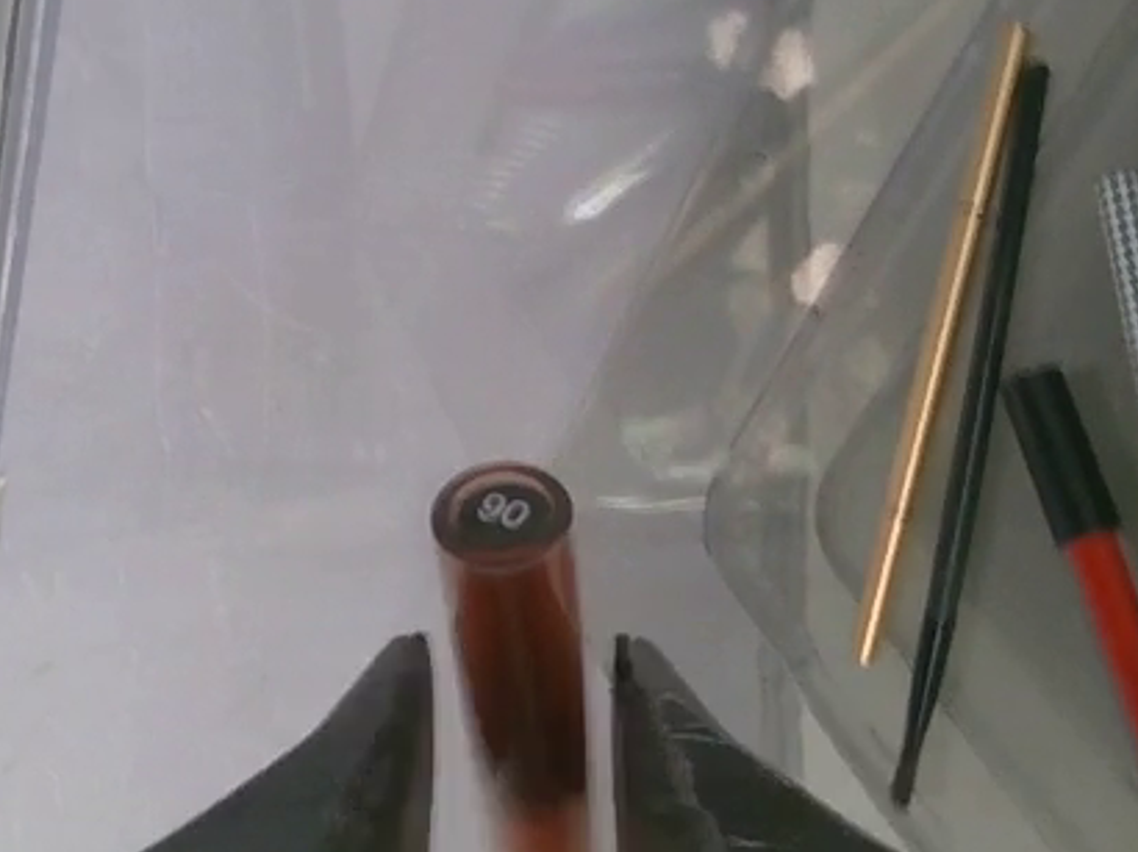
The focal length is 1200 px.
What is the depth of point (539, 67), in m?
0.463
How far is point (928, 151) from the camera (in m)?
0.286
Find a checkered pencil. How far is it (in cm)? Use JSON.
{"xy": [1131, 240], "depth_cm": 24.0}
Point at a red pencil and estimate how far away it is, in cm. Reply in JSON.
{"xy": [1056, 453], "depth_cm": 24.9}
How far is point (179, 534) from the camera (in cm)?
39.7
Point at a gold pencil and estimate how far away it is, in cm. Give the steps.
Position in the image: (958, 259)
Edges: (857, 657), (1019, 26)
Size in the image = √((1019 - 857)² + (657 - 26)²) = 651 px
Physical size ≈ 15.4 cm
Depth = focal length · physical size / size in the image = 1200 · 15.4 / 651 = 28.4 cm
